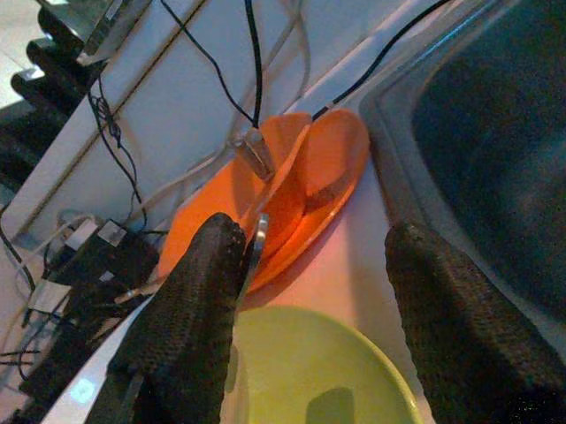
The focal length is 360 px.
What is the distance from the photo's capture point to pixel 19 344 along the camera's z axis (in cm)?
57.8

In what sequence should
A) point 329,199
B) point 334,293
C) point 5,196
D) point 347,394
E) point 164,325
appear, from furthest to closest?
point 5,196, point 329,199, point 334,293, point 347,394, point 164,325

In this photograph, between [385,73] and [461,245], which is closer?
[461,245]

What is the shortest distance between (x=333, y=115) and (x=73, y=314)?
0.431 metres

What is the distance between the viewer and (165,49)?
0.430m

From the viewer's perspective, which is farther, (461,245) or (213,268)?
(461,245)

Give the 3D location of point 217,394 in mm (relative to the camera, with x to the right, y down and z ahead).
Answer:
(-14, 38, 73)

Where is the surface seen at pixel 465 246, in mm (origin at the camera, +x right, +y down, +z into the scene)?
(87, 16, 170)

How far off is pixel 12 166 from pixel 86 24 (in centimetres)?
29.6

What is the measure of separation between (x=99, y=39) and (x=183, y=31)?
0.092 metres

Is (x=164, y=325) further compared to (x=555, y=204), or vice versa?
(x=555, y=204)

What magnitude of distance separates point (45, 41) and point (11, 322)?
45.1cm

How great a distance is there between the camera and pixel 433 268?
7.5 centimetres

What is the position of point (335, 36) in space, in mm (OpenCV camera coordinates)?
(61, -212, 424)

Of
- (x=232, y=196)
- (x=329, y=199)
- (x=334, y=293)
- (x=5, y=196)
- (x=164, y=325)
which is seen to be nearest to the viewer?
(x=164, y=325)

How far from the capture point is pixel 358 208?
0.856ft

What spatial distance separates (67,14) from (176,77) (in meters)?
0.186

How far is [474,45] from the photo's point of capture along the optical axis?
32.4 centimetres

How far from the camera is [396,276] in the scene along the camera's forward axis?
0.094 meters

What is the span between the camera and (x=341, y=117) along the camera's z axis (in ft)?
1.166

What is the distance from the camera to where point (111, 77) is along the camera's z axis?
1.475ft

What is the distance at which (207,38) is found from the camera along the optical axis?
415mm

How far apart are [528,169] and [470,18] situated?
15.9 cm
